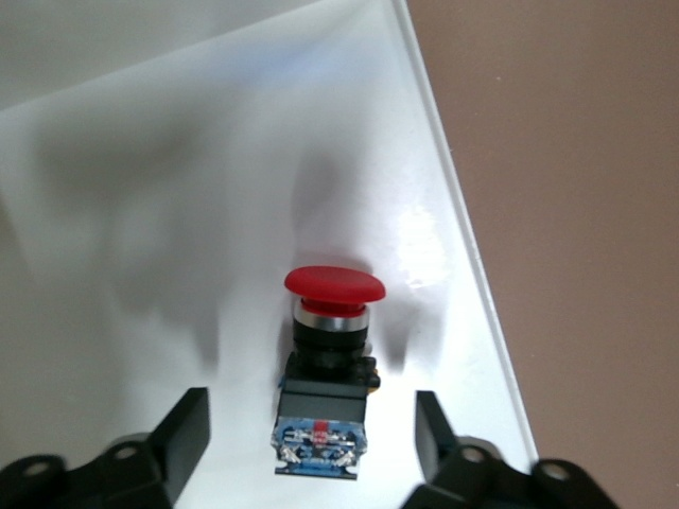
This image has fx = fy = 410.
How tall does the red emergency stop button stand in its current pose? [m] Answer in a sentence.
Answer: The red emergency stop button rises 0.026 m from the table.
